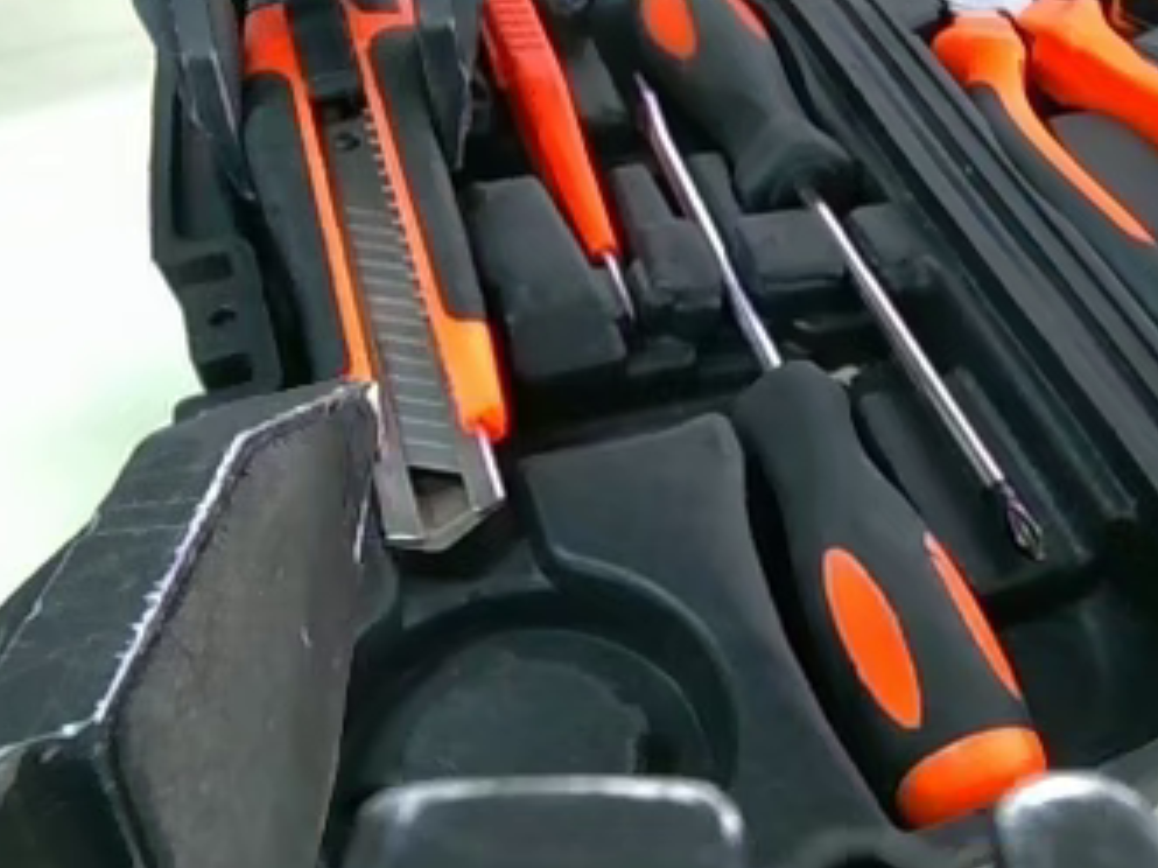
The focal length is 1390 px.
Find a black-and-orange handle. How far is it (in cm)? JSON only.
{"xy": [911, 659], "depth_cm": 19.2}
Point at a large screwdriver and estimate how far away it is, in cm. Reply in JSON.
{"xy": [708, 54], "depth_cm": 29.7}
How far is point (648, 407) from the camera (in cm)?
24.8
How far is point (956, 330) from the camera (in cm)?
25.0
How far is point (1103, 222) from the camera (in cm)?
25.9
